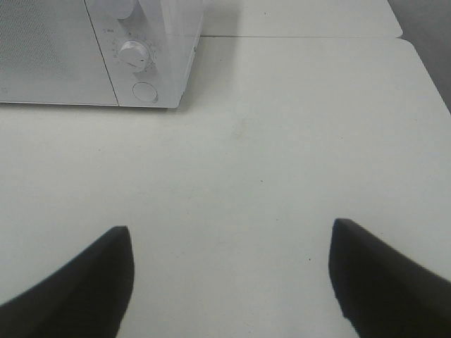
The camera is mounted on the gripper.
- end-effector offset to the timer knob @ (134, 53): Left: 10.7 cm; up: 3.4 cm; forward: 36.0 cm.
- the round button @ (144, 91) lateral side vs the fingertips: Left.
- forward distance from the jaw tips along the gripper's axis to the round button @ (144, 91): 40.6 cm.
